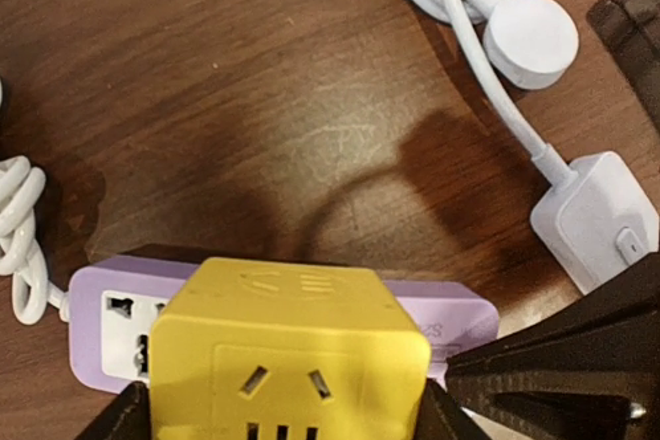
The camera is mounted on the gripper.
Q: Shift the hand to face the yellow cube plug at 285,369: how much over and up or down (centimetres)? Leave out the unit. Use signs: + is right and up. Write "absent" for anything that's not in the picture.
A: (0.1, 1.6)
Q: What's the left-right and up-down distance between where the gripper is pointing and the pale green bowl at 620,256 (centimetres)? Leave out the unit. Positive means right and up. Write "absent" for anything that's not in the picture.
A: absent
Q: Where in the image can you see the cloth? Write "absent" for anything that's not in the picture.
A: absent
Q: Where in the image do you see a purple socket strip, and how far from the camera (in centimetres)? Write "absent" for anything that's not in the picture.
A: 108,314, 14.9 cm
